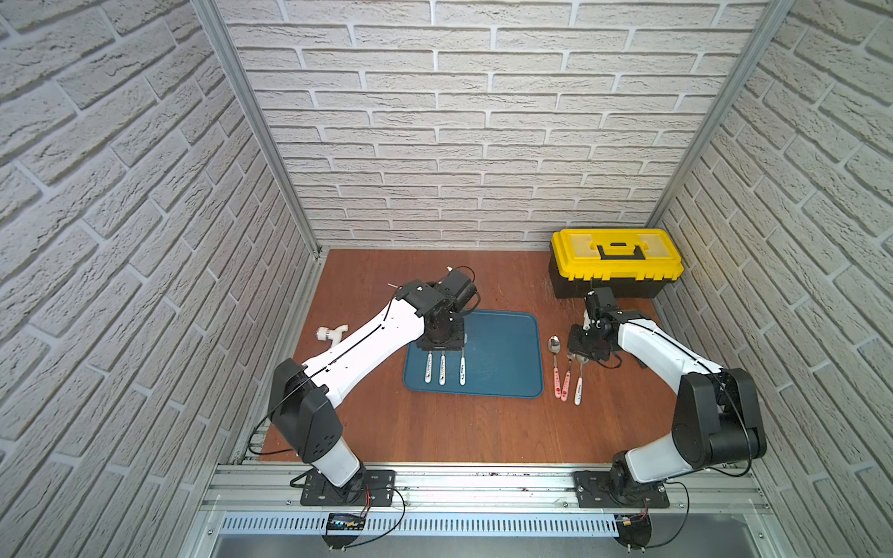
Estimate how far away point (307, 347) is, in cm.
98.5
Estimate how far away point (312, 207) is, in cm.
112.4
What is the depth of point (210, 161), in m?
0.737
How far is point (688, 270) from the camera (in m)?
0.983
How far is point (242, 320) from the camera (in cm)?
85.6
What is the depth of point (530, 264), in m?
1.194
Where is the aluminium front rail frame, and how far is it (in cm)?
(426, 503), 74.5 cm
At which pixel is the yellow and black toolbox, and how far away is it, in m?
(584, 263), 0.977 m
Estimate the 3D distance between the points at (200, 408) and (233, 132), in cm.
64.0
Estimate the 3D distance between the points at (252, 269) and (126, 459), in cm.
47.0
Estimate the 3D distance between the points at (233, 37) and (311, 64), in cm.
16.8
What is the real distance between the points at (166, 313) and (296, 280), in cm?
53.5
